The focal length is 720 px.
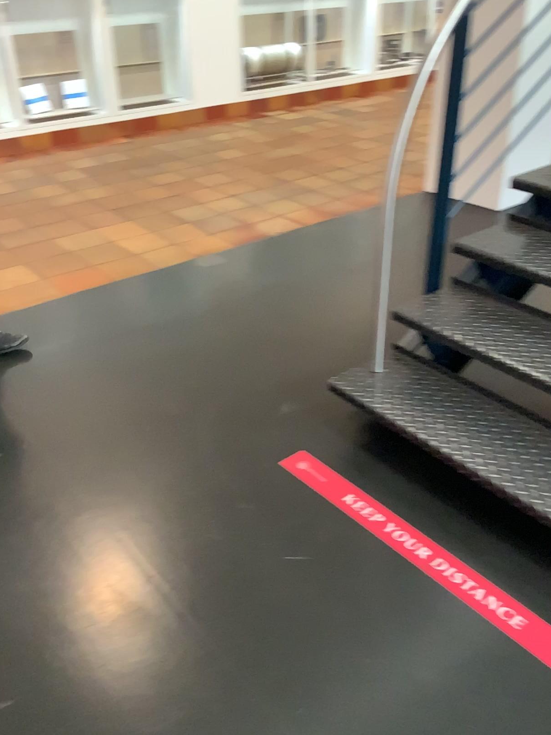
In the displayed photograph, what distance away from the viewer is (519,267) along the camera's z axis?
2.37 meters

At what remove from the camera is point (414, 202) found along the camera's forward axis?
463 centimetres

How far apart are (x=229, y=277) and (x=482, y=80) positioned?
188 cm

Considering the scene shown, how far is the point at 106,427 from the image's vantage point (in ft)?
8.22

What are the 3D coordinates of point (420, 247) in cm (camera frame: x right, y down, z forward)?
(77, -64, 379)

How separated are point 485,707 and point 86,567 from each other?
3.42 feet

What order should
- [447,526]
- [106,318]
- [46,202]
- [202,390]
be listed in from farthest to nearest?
1. [46,202]
2. [106,318]
3. [202,390]
4. [447,526]

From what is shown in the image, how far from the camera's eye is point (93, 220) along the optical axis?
432 cm

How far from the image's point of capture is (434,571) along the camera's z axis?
6.29 feet

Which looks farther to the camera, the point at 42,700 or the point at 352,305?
the point at 352,305

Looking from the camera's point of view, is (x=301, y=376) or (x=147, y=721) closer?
(x=147, y=721)

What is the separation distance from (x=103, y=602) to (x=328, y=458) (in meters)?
0.83

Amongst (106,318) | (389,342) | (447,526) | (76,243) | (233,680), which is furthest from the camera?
(76,243)

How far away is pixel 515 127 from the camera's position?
13.4ft

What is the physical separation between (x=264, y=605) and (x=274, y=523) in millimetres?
298

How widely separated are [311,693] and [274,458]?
33.5 inches

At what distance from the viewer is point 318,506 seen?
2.15 metres

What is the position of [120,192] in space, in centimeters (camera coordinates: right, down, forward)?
(-102, -115, 474)

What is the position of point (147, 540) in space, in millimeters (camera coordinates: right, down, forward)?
(-355, 481, 2037)

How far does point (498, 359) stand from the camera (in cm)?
222

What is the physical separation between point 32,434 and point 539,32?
3336mm

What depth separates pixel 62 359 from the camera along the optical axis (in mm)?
2903
